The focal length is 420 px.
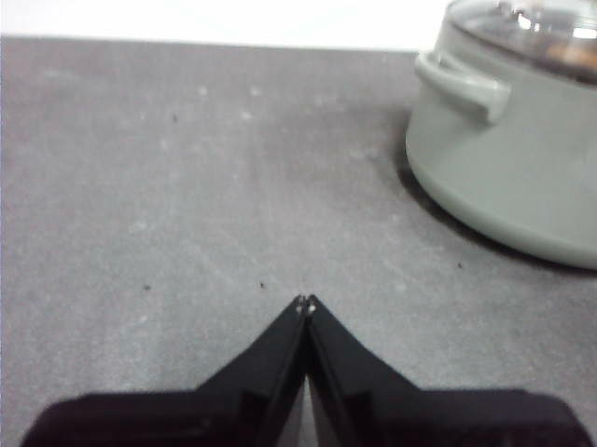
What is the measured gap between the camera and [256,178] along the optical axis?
383 millimetres

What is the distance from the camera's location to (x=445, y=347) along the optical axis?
254mm

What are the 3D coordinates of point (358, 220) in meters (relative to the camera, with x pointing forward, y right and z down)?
(0.346, 0.044, -0.003)

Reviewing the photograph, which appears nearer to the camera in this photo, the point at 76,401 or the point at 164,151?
the point at 76,401

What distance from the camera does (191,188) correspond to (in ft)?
1.184

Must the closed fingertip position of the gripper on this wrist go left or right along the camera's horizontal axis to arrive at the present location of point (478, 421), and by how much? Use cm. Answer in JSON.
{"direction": "right", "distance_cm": 2.1}

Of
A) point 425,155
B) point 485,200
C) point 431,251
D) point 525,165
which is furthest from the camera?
point 425,155

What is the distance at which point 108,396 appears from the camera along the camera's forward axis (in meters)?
0.057

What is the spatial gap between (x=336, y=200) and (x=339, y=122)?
0.159 m

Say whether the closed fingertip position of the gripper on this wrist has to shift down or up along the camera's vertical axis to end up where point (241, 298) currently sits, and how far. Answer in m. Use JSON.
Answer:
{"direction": "down", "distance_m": 0.021}

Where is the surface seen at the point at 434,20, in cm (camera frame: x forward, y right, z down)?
(73.0, 22.1, -34.9)

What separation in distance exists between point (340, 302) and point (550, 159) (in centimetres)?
15.8

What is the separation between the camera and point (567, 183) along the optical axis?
264 mm

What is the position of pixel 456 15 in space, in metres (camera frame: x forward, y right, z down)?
(0.320, 0.114, -0.157)

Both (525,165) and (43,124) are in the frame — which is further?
(43,124)

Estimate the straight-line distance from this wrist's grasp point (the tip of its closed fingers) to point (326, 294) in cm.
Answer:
14.9

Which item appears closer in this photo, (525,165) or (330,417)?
(330,417)

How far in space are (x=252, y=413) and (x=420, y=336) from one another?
0.710 ft

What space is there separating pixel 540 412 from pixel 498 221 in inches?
10.73

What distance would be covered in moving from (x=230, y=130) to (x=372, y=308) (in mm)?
265

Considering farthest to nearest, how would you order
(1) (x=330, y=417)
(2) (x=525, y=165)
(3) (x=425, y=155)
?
1. (3) (x=425, y=155)
2. (2) (x=525, y=165)
3. (1) (x=330, y=417)

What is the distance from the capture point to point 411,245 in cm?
32.7

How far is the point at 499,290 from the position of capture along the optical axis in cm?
29.6

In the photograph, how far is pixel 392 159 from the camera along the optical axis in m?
0.431

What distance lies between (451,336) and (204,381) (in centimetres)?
14.8

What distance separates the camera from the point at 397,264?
0.308 metres

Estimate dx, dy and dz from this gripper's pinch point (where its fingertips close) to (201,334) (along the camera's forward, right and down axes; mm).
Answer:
(114, -60, 38)
